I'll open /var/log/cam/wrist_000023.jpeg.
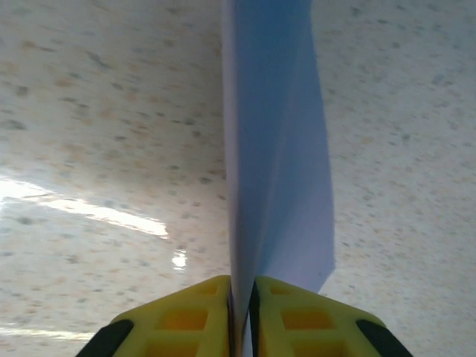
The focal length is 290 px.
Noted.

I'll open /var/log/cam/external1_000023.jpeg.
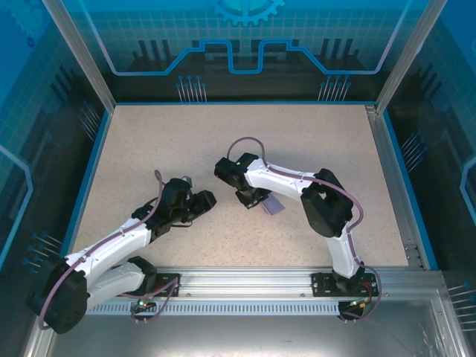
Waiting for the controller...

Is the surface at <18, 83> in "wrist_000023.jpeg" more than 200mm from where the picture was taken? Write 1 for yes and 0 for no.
0

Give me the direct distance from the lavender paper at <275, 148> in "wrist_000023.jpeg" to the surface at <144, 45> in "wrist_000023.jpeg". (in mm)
approx. 68mm

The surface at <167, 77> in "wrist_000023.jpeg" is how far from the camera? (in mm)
approx. 108mm

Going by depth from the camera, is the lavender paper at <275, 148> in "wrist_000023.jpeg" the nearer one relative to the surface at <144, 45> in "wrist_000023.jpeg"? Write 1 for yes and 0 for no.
0

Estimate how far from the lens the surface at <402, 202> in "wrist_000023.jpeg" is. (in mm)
approx. 175mm

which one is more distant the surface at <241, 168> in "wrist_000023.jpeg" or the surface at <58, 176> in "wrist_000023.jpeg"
the surface at <241, 168> in "wrist_000023.jpeg"

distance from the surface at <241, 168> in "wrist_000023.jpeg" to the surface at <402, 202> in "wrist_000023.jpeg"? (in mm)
approx. 109mm

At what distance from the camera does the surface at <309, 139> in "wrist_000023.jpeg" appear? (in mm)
approx. 137mm

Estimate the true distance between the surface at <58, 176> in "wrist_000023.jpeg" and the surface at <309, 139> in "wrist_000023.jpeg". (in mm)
approx. 107mm

